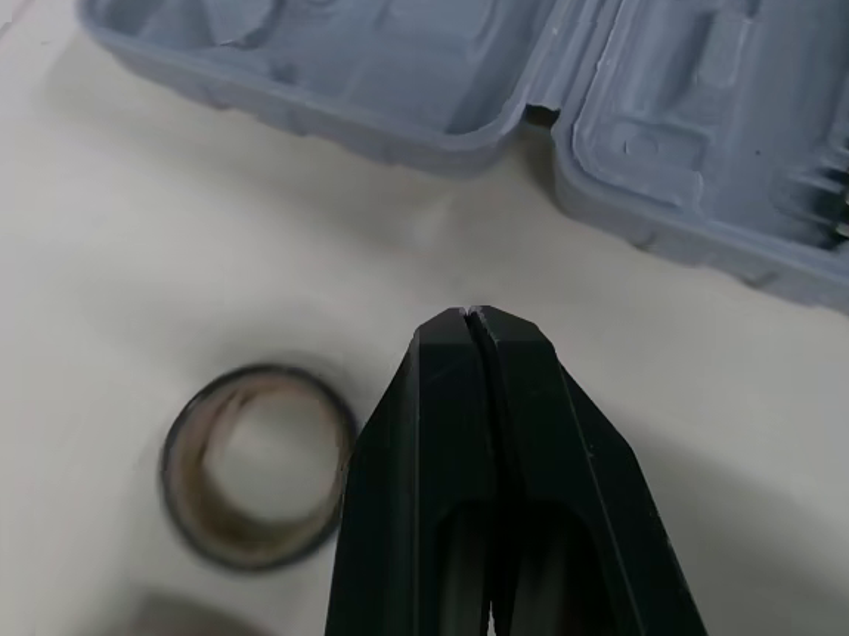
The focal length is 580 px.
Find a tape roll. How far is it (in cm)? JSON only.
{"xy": [256, 461], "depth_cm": 13.0}
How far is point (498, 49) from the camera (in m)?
0.158
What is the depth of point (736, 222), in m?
0.128
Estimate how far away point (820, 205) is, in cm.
13.0
